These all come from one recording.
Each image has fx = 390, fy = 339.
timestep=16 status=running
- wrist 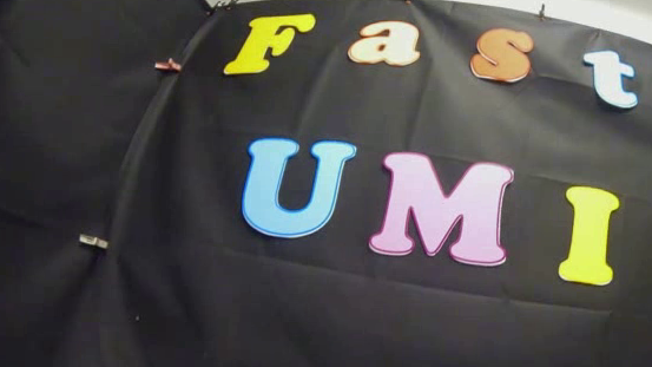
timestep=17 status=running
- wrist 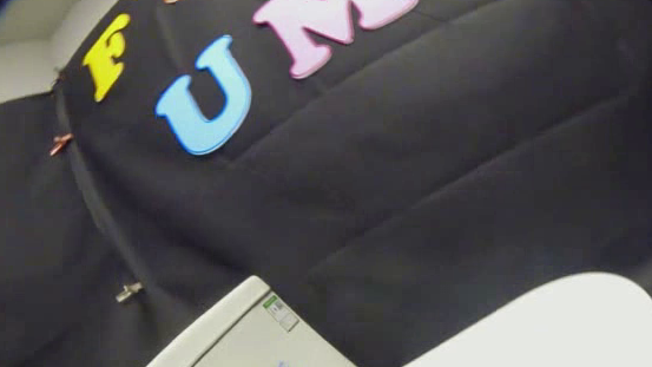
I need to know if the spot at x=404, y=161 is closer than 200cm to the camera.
yes
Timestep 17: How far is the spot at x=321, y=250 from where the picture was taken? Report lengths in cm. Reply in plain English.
The spot at x=321, y=250 sits 102.1cm from the camera.
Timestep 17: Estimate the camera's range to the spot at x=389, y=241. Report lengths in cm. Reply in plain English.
In camera coordinates, the spot at x=389, y=241 has a depth of 94.9cm.
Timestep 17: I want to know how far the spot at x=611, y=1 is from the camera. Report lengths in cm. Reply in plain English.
In camera coordinates, the spot at x=611, y=1 has a depth of 67.0cm.
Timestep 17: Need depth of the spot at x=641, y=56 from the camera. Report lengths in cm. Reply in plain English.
The estimated depth of the spot at x=641, y=56 from the camera is 66.6cm.
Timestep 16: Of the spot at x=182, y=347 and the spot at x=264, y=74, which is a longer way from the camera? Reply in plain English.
Between the spot at x=182, y=347 and the spot at x=264, y=74, the one lying at greater depth is the spot at x=264, y=74.
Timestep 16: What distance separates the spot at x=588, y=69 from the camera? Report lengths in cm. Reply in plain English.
The camera depth at the spot at x=588, y=69 is 103.3cm.
